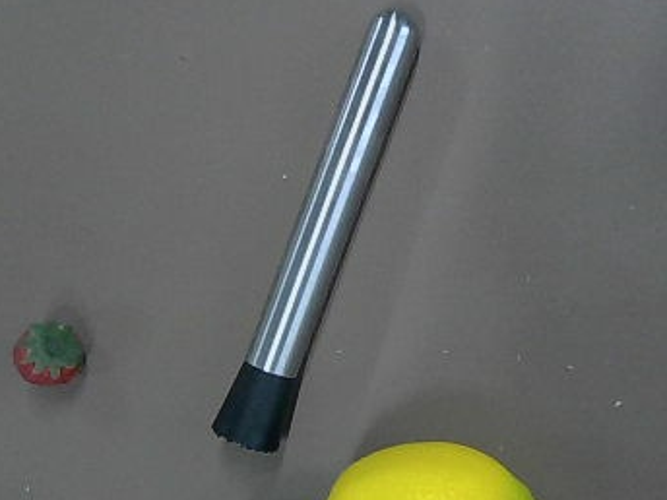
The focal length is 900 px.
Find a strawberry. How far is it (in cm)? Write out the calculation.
Pixel: (49, 357)
Endpoints: (48, 322), (48, 384)
Span in pixels = 384 − 322 = 62 px
True span ≈ 3.0 cm
Distance = focal length × true span / span in pixels = 900 × 3.0 / 62 = 43.5 cm
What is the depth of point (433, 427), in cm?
39.9
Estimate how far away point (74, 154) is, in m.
0.467
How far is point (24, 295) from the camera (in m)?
0.469
